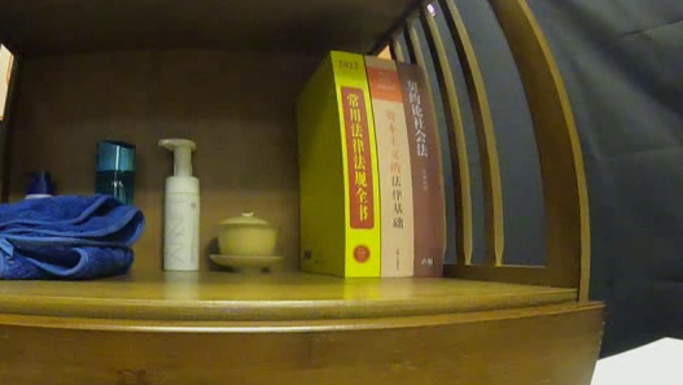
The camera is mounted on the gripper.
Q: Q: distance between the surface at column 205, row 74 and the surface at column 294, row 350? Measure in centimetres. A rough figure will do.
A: 58 centimetres
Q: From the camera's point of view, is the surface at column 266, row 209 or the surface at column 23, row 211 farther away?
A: The surface at column 266, row 209
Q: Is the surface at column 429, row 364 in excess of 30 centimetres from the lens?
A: No
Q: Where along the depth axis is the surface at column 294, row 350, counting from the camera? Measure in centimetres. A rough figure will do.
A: 21 centimetres
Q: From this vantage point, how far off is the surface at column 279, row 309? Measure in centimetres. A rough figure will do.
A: 22 centimetres
